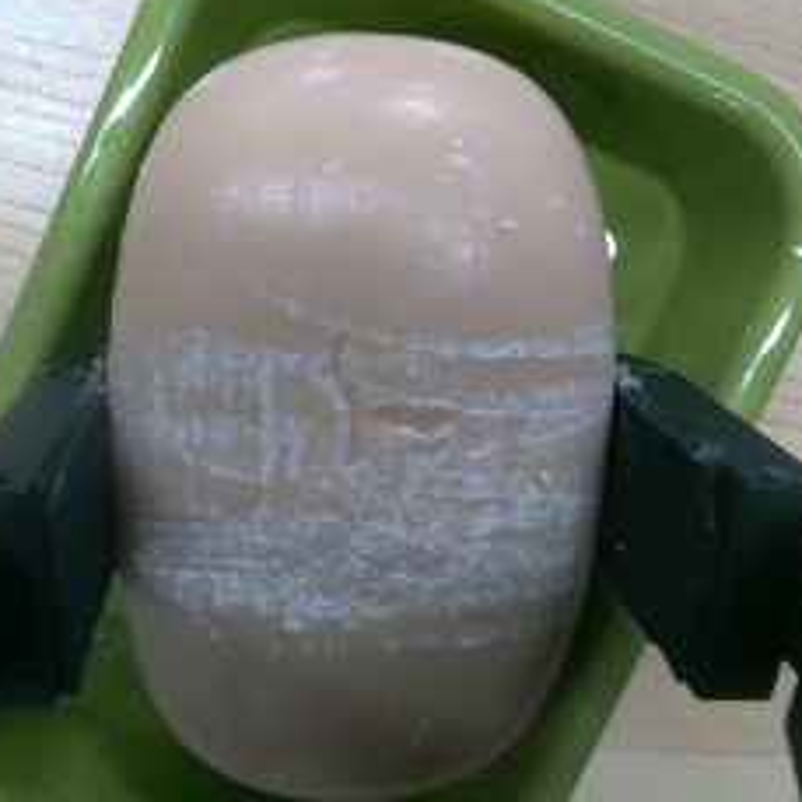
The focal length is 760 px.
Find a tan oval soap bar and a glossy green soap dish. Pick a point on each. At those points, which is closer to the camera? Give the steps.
Tan oval soap bar: at (362, 306), depth ≈ 6.9 cm
Glossy green soap dish: at (709, 162), depth ≈ 10.2 cm
Compare the depths: 6.9 < 10.2
Closer to the camera: tan oval soap bar
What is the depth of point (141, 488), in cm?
7.9
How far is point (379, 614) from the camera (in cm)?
7.7
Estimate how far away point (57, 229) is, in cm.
9.0
